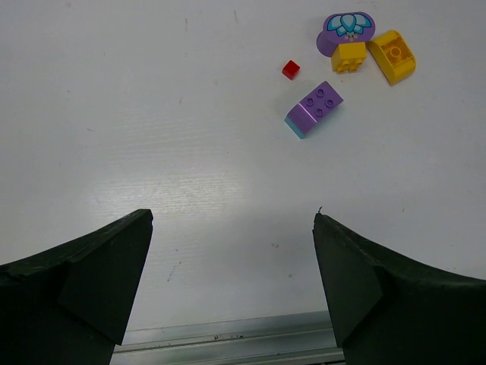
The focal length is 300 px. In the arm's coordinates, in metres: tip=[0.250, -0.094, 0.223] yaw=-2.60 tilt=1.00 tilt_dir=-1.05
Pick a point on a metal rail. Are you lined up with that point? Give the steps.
Metal rail: pixel (228, 334)
Spot straight below the gripper: (231, 220)
Offset right in the picture ≈ -0.002 m
Offset up in the picture ≈ -0.135 m
Picture right, in the arm's axes = (cos(yaw), sin(yaw)) = (cos(-2.60), sin(-2.60)) = (-0.857, -0.516)
Picture up, in the arm's axes = (-sin(yaw), cos(yaw)) = (0.516, -0.857)
Move = offset right × picture right + offset up × picture up = -0.002 × (-0.857, -0.516) + (-0.135) × (0.516, -0.857) = (-0.068, 0.117) m
Goal = tip + move = (0.250, -0.094) + (-0.068, 0.117) = (0.182, 0.023) m
Length of the move = √((-0.068)² + 0.117²) = 0.135 m
Lined up (within 0.02 m)? 0.135 ≥ 0.02, so no
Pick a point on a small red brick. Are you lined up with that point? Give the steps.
Small red brick: pixel (290, 69)
Spot straight below the gripper: (231, 220)
Offset right in the picture ≈ 0.070 m
Offset up in the picture ≈ 0.186 m
Picture right, in the arm's axes = (cos(yaw), sin(yaw)) = (cos(-2.60), sin(-2.60)) = (-0.857, -0.516)
Picture up, in the arm's axes = (-sin(yaw), cos(yaw)) = (0.516, -0.857)
Move = offset right × picture right + offset up × picture up = 0.070 × (-0.857, -0.516) + 0.186 × (0.516, -0.857) = (0.036, -0.196) m
Goal = tip + move = (0.250, -0.094) + (0.036, -0.196) = (0.286, -0.290) m
Length of the move = √(0.036² + (-0.196)²) = 0.199 m
Lined up (within 0.02 m)? 0.199 ≥ 0.02, so no
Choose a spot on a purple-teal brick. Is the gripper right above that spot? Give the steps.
Purple-teal brick: pixel (314, 109)
Spot straight below the gripper: (231, 220)
Offset right in the picture ≈ 0.090 m
Offset up in the picture ≈ 0.124 m
Picture right, in the arm's axes = (cos(yaw), sin(yaw)) = (cos(-2.60), sin(-2.60)) = (-0.857, -0.516)
Picture up, in the arm's axes = (-sin(yaw), cos(yaw)) = (0.516, -0.857)
Move = offset right × picture right + offset up × picture up = 0.090 × (-0.857, -0.516) + 0.124 × (0.516, -0.857) = (-0.013, -0.153) m
Goal = tip + move = (0.250, -0.094) + (-0.013, -0.153) = (0.237, -0.247) m
Length of the move = √((-0.013)² + (-0.153)²) = 0.154 m
Lined up (within 0.02 m)? 0.154 ≥ 0.02, so no
